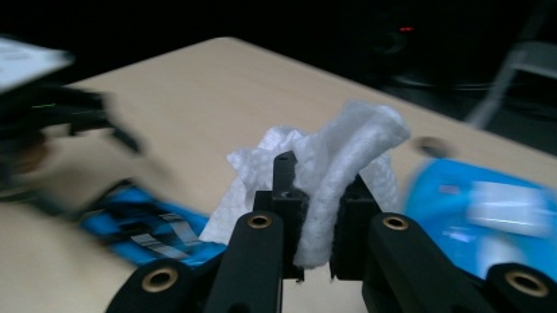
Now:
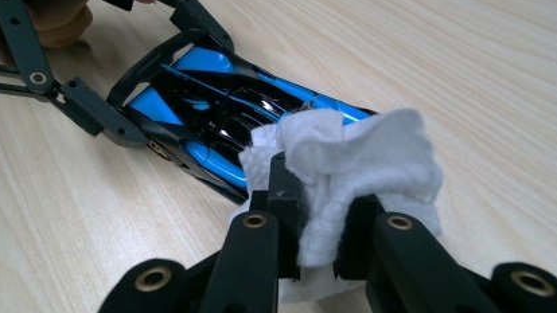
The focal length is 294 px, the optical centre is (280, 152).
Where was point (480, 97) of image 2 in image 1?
hidden
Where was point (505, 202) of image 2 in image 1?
hidden
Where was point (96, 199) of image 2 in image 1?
[66, 287]
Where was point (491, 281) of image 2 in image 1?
on the gripper
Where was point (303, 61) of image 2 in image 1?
[203, 190]
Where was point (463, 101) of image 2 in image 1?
hidden
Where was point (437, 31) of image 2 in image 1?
hidden
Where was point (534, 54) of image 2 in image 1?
hidden
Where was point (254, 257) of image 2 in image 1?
on the gripper
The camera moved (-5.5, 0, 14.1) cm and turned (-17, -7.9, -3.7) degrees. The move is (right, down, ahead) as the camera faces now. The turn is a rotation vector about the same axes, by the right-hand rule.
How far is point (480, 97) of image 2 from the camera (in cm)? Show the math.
Same point in image 1: hidden, so can't triangulate
Estimated depth ≈ 16.7 cm
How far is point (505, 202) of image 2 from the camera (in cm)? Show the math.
Same point in image 1: hidden, so can't triangulate
Estimated depth ≈ 13.4 cm
